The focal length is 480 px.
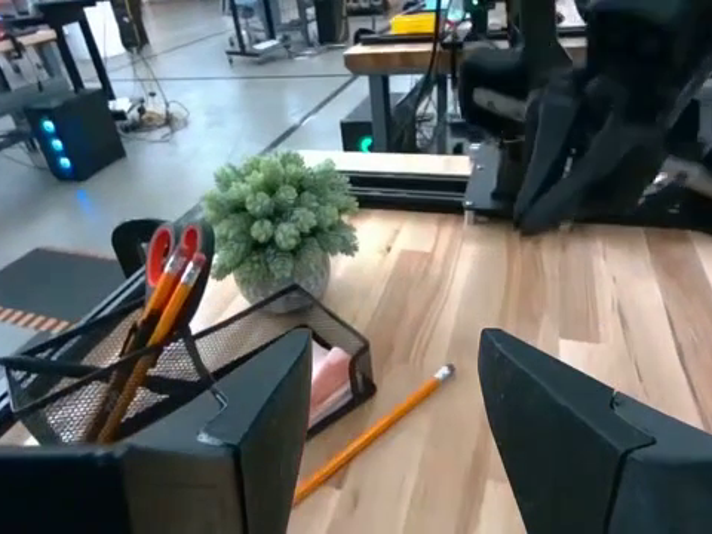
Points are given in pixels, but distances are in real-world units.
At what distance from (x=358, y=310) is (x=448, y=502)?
0.666ft

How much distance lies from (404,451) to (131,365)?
0.621 ft

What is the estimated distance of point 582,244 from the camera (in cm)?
51.3

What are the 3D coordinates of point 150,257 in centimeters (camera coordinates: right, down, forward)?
(-14.6, -0.7, 34.3)

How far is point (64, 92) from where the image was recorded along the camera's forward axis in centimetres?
316.3

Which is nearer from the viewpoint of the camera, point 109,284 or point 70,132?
point 109,284

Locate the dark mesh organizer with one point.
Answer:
(181, 370)

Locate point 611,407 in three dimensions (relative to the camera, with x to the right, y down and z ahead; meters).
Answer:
(0.037, 0.020, 0.068)

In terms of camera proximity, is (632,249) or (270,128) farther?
(270,128)

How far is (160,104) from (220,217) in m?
4.264

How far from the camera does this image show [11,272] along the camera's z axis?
228.3 cm

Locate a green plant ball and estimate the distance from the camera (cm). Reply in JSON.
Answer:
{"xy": [279, 215], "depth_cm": 40.9}

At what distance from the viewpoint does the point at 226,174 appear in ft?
1.387

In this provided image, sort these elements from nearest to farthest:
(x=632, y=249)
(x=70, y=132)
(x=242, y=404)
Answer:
(x=242, y=404) → (x=632, y=249) → (x=70, y=132)

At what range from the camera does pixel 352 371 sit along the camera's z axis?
1.161 ft

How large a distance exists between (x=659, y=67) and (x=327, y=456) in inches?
12.29

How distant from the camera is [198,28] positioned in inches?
228.99

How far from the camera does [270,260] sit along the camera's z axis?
399 millimetres

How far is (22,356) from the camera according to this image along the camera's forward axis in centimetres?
29.2
